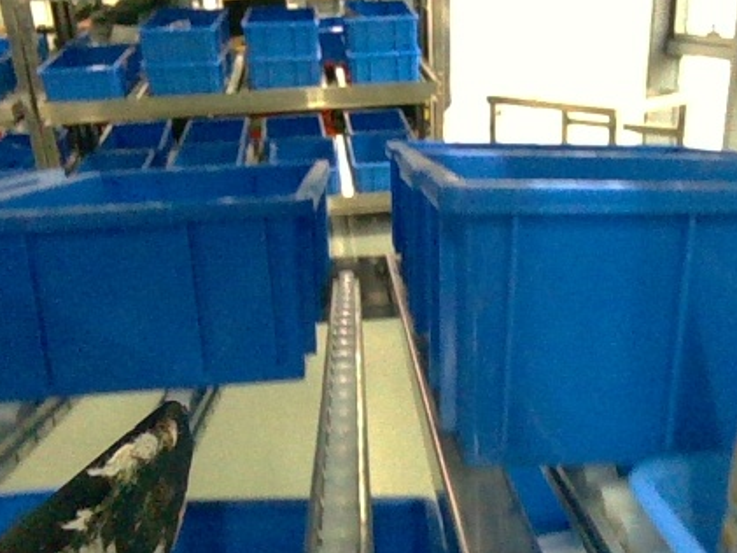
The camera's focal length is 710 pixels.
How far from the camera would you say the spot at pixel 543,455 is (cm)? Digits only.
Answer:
41.7
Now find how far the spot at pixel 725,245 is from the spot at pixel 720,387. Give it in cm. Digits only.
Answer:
8.7
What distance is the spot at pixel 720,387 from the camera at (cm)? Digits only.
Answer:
40.4
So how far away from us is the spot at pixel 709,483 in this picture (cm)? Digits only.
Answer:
39.3
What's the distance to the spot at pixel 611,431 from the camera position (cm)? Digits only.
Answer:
41.2
